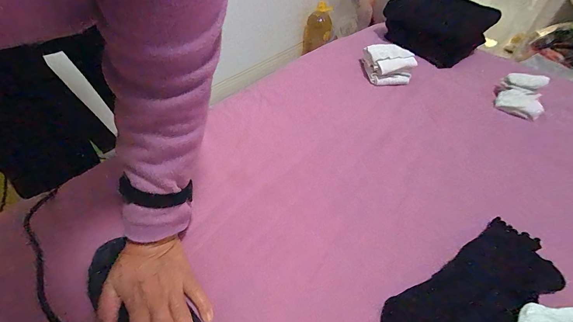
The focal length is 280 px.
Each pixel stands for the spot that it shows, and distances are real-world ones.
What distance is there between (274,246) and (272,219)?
0.039 m

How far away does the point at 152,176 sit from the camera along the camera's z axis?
30.1cm

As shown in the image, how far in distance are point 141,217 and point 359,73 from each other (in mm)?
628

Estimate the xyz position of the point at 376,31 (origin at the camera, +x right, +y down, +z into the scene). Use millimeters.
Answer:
(286, -413, 896)

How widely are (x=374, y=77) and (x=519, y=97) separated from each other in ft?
1.053

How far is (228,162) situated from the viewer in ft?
1.522

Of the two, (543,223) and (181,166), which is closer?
(181,166)

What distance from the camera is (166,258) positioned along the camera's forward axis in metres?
0.360

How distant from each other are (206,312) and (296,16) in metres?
1.811

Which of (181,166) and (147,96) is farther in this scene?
(181,166)

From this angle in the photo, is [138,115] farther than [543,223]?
No

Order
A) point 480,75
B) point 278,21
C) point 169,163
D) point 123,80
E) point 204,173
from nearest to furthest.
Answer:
1. point 123,80
2. point 169,163
3. point 204,173
4. point 480,75
5. point 278,21

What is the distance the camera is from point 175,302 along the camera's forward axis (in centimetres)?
33.0

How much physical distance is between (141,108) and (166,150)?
0.154 feet

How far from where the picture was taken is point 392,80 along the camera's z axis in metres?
0.700

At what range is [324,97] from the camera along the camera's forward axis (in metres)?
0.688

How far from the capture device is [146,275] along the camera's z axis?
34.0 centimetres

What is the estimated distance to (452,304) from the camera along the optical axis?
330 millimetres

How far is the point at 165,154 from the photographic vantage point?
11.40 inches

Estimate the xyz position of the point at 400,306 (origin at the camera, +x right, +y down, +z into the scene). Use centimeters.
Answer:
(13.2, 16.9, 32.7)

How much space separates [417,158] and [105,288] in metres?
0.523

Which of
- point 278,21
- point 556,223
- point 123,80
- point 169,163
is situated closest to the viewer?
point 123,80

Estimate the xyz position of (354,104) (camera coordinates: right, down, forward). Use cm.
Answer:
(16.1, -13.2, 66.5)
